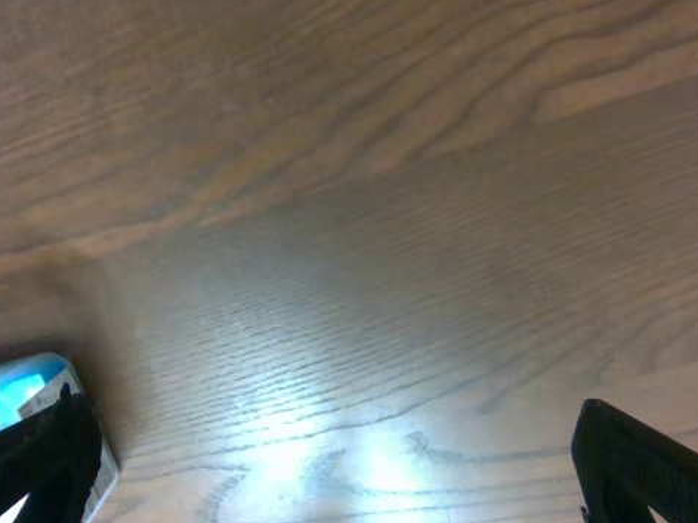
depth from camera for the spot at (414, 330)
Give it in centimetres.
32.1 cm
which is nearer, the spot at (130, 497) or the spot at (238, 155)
the spot at (238, 155)
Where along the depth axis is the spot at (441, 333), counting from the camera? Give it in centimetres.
32.0 cm
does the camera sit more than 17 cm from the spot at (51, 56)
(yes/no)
yes
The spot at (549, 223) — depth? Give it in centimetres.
30.3 cm
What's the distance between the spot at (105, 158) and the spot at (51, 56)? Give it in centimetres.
6.8 cm
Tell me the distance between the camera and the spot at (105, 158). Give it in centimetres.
30.1 cm
